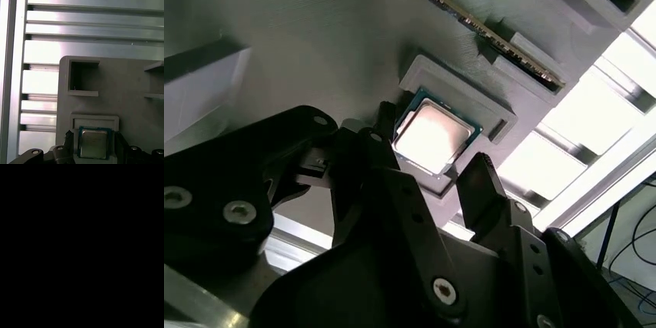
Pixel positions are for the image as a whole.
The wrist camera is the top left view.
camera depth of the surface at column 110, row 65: 7 inches
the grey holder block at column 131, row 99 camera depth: 7 inches
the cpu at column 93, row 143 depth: 6 inches
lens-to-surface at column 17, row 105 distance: 7 inches
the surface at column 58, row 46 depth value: 7 inches
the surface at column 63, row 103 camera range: 7 inches
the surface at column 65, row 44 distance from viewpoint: 7 inches
